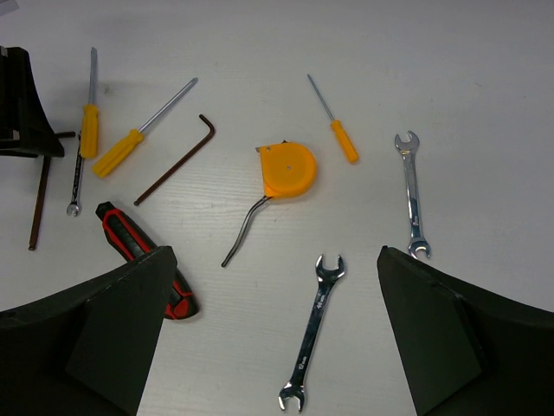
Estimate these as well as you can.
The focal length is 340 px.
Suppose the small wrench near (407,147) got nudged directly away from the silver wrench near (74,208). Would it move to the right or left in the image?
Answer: right
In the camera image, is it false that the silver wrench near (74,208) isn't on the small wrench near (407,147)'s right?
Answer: no
